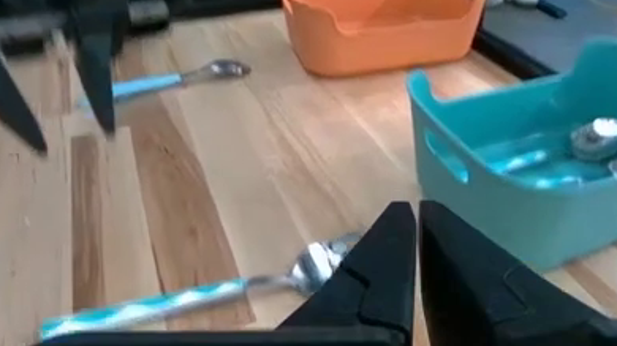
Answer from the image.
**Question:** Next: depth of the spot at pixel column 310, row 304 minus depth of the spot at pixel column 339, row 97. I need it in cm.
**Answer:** -41.1 centimeters.

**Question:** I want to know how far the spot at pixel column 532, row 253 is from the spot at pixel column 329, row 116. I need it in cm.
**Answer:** 21.8 centimeters.

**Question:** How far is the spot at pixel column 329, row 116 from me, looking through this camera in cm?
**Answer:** 44.9 centimeters.

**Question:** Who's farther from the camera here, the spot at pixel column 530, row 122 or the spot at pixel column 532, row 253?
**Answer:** The spot at pixel column 530, row 122.

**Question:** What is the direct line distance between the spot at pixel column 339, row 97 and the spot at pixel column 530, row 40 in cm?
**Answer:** 253.1 centimeters.

